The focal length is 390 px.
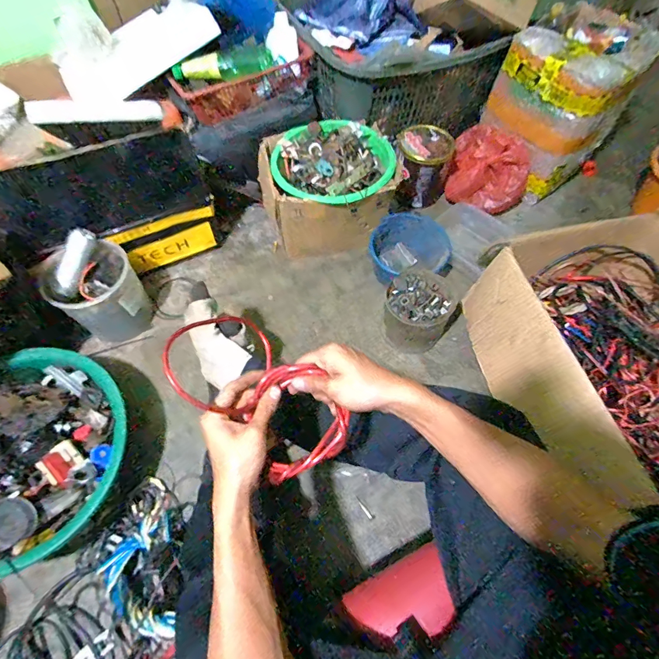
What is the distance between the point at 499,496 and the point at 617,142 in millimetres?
989

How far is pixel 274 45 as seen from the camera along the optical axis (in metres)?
0.904

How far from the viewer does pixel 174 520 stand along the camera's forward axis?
703 mm

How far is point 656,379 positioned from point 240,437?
2.388ft

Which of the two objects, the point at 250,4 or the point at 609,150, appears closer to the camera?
the point at 250,4

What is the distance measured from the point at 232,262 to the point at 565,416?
2.627 feet

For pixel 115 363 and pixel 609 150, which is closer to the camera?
pixel 115 363

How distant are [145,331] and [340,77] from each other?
753 mm

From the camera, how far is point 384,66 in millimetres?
871

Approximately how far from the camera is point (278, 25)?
2.949ft

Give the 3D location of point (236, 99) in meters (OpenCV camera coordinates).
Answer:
(-0.219, -0.540, 0.916)

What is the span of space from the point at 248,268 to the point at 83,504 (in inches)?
23.82

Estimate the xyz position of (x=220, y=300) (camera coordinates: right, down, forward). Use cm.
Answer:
(-27.3, -7.3, 97.8)

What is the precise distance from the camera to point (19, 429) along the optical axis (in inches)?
25.79

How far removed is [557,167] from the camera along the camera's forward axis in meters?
0.989

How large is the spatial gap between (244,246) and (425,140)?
21.52 inches

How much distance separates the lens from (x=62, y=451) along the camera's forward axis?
64.8cm

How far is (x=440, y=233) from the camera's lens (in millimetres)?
923

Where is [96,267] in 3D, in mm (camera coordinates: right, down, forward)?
(-484, -128, 811)

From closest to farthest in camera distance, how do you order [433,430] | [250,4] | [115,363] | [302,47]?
[433,430] → [115,363] → [250,4] → [302,47]

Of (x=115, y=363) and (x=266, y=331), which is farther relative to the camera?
(x=266, y=331)

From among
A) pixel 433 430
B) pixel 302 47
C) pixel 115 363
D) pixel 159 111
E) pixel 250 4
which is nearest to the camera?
pixel 433 430

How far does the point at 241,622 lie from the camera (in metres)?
0.353
